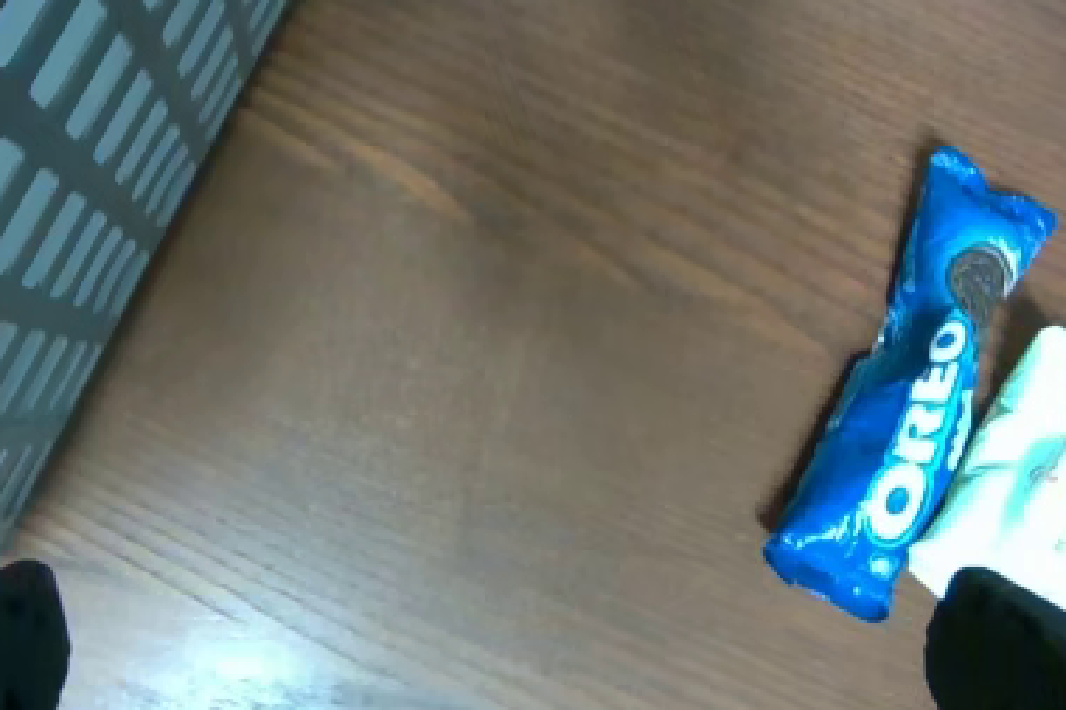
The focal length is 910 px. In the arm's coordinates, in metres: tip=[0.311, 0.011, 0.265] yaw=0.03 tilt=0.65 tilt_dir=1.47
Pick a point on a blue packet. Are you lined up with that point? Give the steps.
Blue packet: at (887, 456)
Going straight down, the gripper lands at: (417, 507)
Gap right in the image ≈ 0.175 m
Gap up in the image ≈ 0.022 m
Image right, in the arm's axes = (cos(yaw), sin(yaw)) = (cos(0.03), sin(0.03)) = (1.000, 0.030)
Image up, in the arm's axes = (-sin(yaw), cos(yaw)) = (-0.030, 1.000)
Move = gap right × image right + gap up × image up = 0.175 × (1.000, 0.030) + 0.022 × (-0.030, 1.000) = (0.174, 0.027) m
Target = tip + move = (0.311, 0.011) + (0.174, 0.027) = (0.485, 0.038) m
Distance to move = √(0.174² + 0.027²) = 0.176 m
Lined up (within 0.02 m)? 0.176 ≥ 0.02, so no
